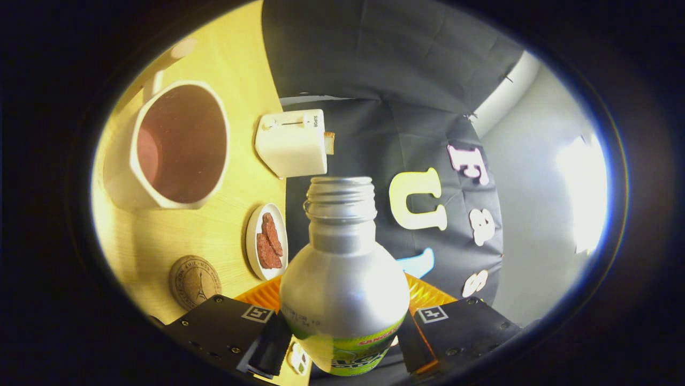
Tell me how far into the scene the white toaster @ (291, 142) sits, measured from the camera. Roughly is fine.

About 39 centimetres.

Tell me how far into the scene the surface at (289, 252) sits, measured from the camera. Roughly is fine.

About 62 centimetres.

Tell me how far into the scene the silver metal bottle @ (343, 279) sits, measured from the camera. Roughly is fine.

About 7 centimetres.

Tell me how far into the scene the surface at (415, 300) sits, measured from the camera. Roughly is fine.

About 8 centimetres.

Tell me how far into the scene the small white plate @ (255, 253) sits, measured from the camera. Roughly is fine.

About 27 centimetres.

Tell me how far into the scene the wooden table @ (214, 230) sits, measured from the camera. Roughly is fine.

About 21 centimetres.

